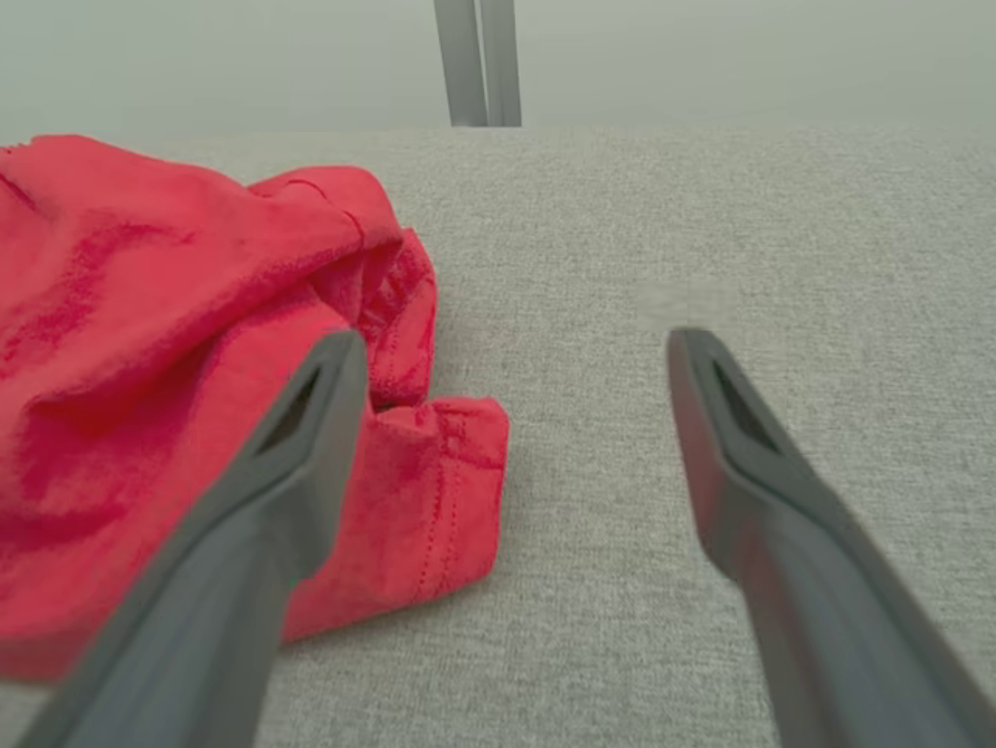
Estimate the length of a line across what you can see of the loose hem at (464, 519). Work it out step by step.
Actual span: about 4.6 cm
Edges: (461, 585), (472, 403)
Span in pixels = sqrt((472 - 461)^2 + (585 - 403)^2) = 182 px
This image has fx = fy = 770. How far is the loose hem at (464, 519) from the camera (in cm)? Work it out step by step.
Distance = focal length * actual span / span in pixels = 770 * 4.6 / 182 = 19.5 cm
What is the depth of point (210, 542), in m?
0.075
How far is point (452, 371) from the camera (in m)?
0.267
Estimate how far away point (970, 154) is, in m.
0.380
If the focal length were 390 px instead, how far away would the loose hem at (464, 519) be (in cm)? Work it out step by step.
Distance = focal length * actual span / span in pixels = 390 * 4.6 / 182 = 9.9 cm
